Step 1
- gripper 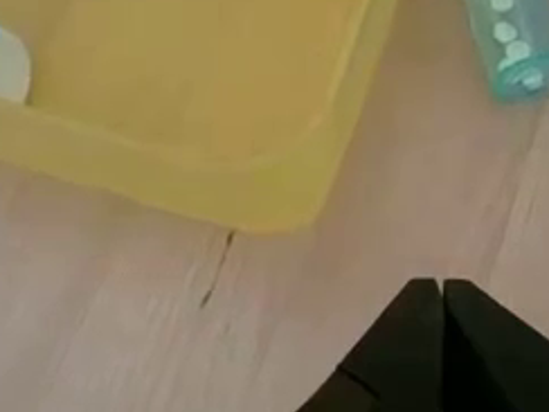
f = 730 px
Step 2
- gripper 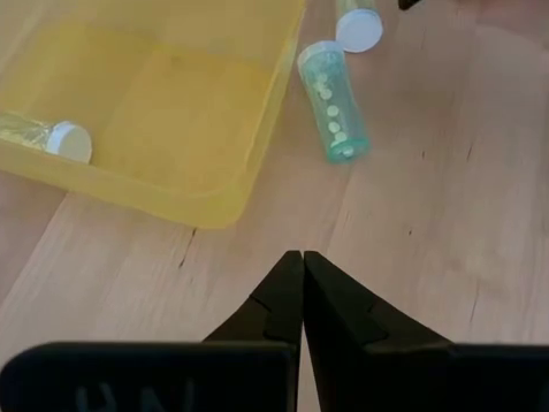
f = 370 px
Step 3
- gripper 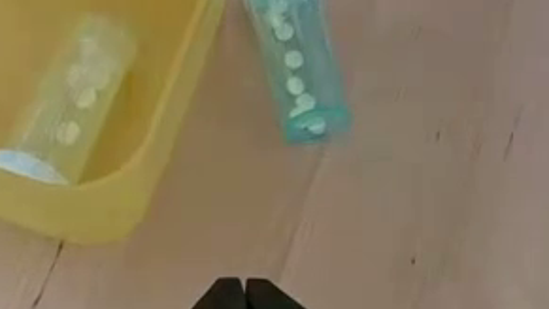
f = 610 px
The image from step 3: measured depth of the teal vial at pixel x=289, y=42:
0.220 m
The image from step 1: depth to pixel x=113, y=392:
0.189 m
